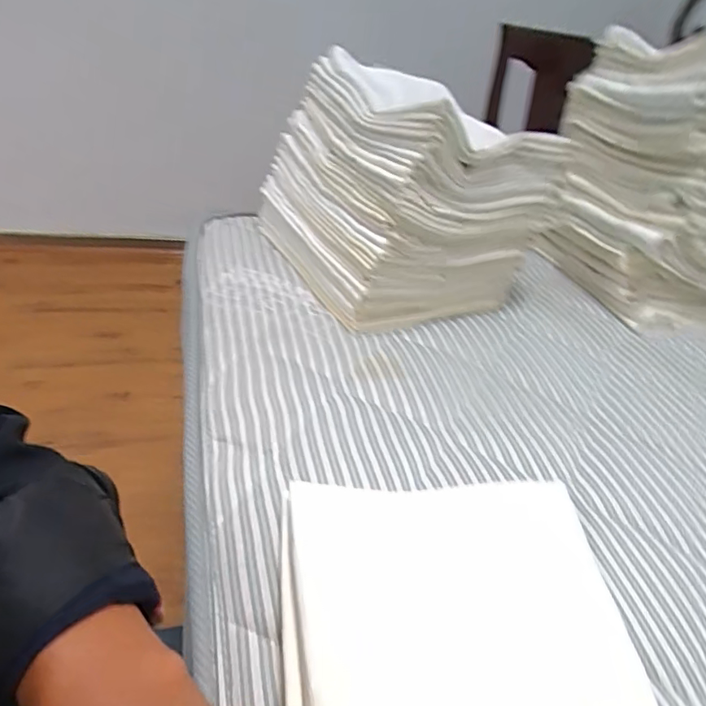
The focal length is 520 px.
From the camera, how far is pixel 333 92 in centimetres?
53.0

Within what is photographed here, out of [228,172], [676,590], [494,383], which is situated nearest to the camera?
[676,590]

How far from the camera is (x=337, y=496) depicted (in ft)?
1.15

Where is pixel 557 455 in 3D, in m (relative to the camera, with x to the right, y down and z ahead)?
(0.167, 0.084, 0.426)

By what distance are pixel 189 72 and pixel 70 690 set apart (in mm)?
566

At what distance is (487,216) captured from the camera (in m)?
0.49

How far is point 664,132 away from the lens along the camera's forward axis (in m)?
0.50

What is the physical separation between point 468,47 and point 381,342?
62.1 cm

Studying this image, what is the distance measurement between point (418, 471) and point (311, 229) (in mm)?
299

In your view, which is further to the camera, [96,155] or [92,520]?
[96,155]

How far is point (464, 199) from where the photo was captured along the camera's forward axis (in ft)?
1.52

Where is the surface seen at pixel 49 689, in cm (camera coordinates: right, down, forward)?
(-13.4, 14.8, 23.0)

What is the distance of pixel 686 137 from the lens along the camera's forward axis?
481 mm

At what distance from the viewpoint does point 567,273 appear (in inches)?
26.68

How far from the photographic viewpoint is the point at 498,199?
0.48m

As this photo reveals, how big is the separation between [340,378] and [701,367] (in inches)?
14.53

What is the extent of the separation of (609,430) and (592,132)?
0.36 metres

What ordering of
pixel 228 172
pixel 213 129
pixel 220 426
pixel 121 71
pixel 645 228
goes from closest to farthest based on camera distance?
pixel 220 426, pixel 645 228, pixel 121 71, pixel 213 129, pixel 228 172

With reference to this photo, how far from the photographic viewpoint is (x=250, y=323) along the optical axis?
1.668ft

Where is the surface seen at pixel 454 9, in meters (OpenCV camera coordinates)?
(0.134, -0.455, 0.690)

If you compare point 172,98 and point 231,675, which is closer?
point 231,675

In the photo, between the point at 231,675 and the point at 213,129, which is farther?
the point at 213,129

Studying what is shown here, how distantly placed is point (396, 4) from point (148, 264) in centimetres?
142.1
